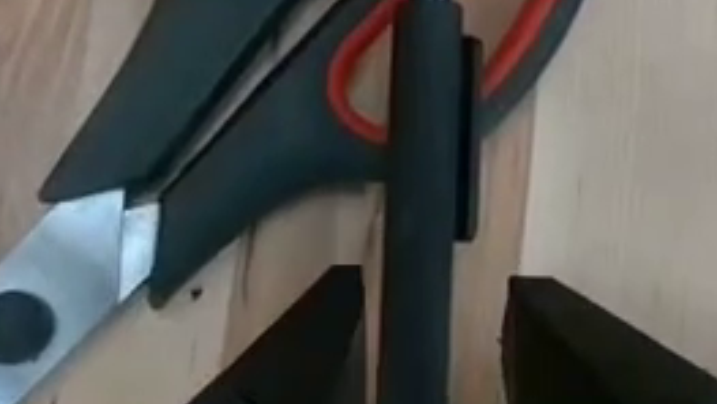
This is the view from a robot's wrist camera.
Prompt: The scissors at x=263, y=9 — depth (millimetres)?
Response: 128 millimetres from the camera.

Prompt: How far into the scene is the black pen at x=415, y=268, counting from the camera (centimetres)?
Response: Around 11.3 centimetres.

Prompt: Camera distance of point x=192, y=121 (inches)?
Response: I'd say 4.9 inches.

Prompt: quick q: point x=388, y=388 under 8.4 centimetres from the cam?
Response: no

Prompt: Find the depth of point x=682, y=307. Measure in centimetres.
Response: It's about 13.8 centimetres away.

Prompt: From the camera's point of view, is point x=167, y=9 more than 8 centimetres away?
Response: yes

